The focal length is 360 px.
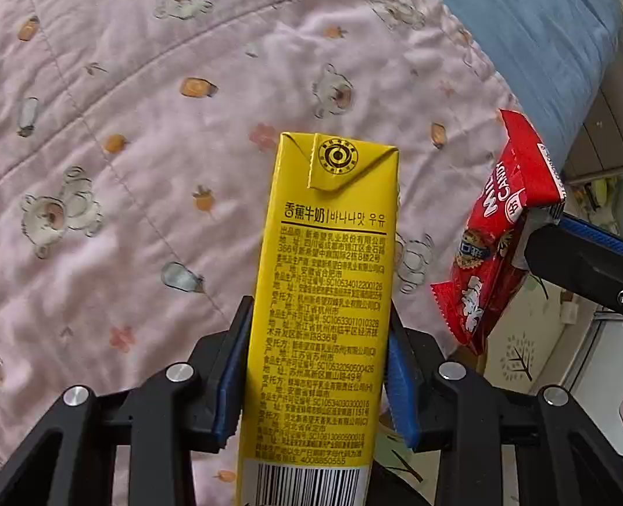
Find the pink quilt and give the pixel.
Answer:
[82,120]

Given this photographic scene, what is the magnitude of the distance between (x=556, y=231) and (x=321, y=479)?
103 millimetres

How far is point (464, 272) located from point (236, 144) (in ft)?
0.504

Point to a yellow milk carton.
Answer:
[322, 292]

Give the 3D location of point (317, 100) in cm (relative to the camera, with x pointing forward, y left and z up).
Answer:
(23.2, -0.4, 10.6)

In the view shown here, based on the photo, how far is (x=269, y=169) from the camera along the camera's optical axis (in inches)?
8.69

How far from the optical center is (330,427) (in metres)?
0.089

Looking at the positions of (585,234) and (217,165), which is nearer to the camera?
(585,234)

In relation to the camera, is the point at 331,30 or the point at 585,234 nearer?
the point at 585,234

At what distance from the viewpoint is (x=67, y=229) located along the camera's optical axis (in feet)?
0.589

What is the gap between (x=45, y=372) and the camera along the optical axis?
0.169 m

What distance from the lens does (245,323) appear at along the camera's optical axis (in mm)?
101

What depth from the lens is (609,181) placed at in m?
1.186

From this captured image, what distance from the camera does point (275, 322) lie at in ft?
0.307

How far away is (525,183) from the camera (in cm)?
9.1

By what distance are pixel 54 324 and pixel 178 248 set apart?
0.095m

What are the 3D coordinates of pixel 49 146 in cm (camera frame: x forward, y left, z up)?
(17.5, 16.8, 6.3)

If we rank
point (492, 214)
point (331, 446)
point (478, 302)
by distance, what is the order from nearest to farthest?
point (331, 446), point (492, 214), point (478, 302)

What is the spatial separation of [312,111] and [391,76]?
79 millimetres
